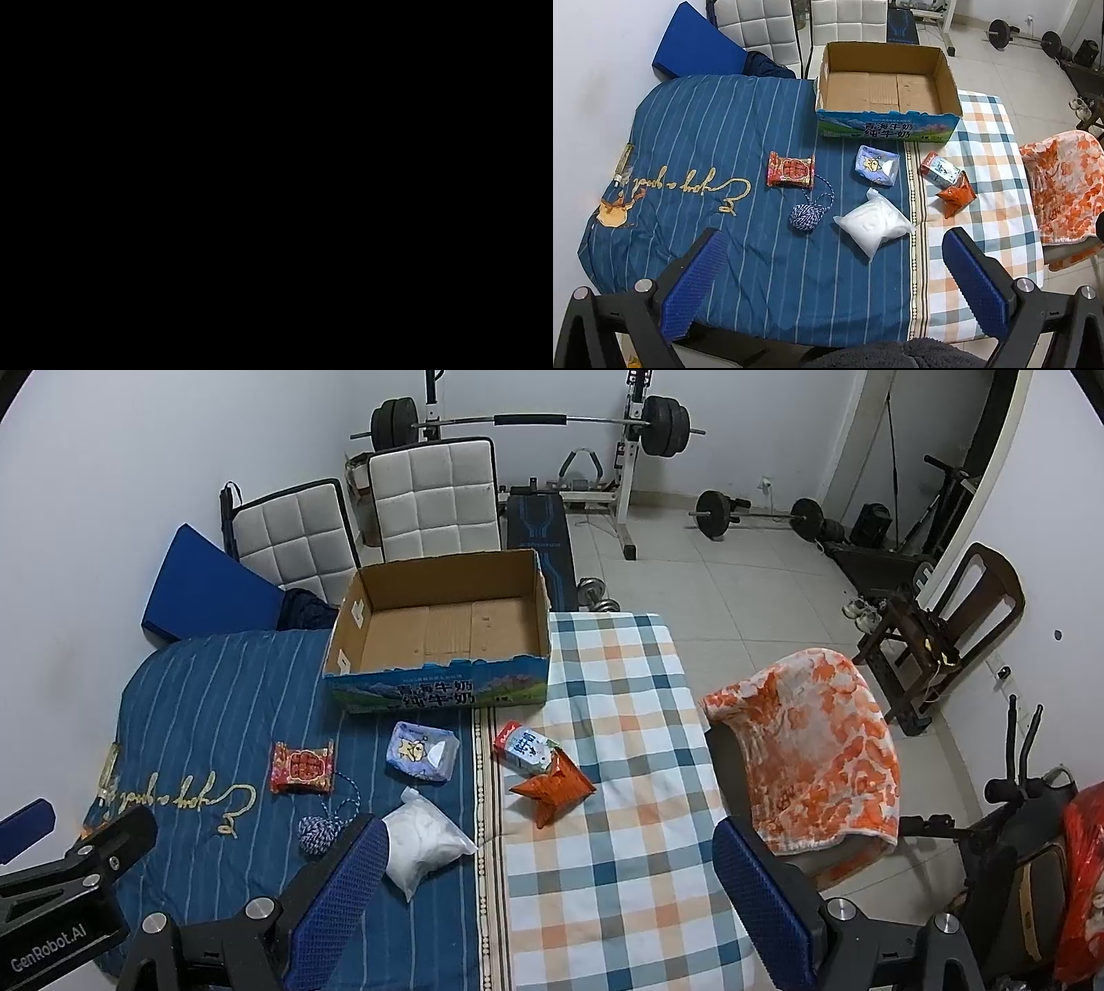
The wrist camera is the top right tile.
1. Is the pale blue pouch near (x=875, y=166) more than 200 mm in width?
No
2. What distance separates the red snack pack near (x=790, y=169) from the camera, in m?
0.525 m
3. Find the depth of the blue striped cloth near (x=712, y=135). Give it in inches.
22.8 in
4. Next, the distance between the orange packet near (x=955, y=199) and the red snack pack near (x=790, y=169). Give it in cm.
34.1 cm
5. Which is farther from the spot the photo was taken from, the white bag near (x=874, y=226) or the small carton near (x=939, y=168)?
The small carton
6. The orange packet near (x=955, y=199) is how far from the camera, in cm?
48.3 cm
